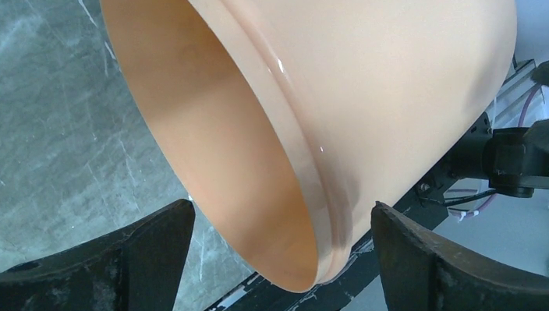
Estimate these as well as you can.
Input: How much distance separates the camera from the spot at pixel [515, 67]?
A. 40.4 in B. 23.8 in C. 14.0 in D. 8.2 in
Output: B
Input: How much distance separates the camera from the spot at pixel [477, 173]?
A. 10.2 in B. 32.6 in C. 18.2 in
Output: C
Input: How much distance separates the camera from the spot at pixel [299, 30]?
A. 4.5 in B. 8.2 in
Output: A
